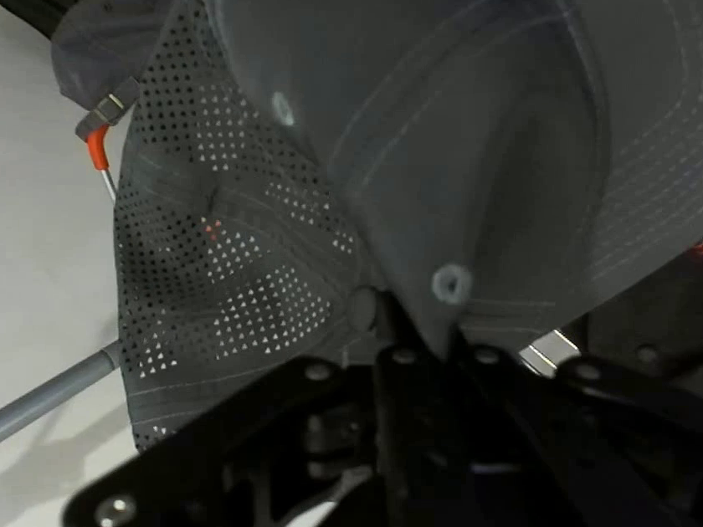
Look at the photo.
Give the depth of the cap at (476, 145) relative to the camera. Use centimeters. 14.2
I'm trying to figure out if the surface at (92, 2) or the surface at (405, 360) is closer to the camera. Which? surface at (405, 360)
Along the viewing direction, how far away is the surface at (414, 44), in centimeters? 14.5
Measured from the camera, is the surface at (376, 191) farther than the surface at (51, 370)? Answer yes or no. No
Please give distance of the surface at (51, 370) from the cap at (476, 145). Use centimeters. 80.4
